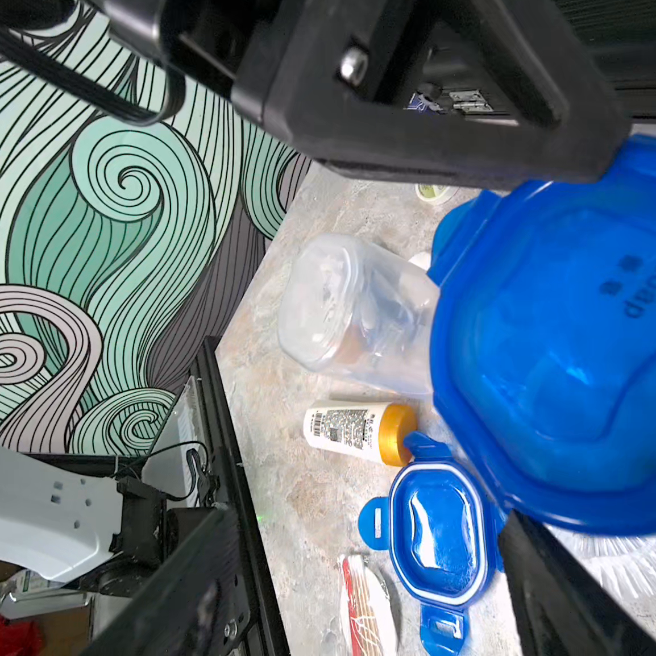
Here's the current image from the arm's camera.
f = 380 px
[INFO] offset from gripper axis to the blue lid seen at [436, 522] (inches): 1.9 to the right, 5.8 down
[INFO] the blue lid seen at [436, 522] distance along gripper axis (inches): 4.3
